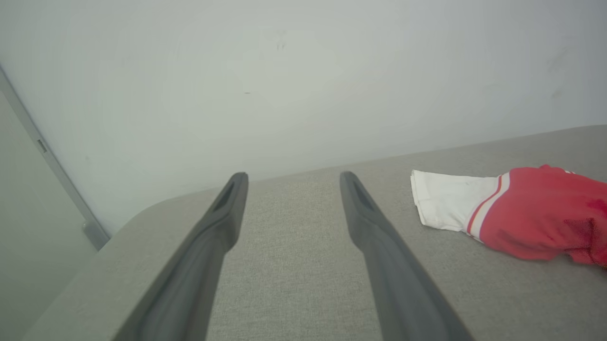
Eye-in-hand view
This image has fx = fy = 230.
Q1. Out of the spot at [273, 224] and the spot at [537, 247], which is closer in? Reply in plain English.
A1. It looks like the spot at [537, 247] is nearer.

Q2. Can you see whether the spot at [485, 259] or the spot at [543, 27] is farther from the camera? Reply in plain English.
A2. Probably the spot at [543, 27].

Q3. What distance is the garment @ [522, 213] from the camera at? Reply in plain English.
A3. About 21.7 centimetres from the camera.

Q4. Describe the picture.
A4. Two open grey gripper fingers point over a grey surface in front of a pale wall, with a crumpled red and white cloth item lying on the right.

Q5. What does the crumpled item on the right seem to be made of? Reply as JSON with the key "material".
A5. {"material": "fabric"}

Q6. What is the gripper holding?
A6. Nothing, it's empty

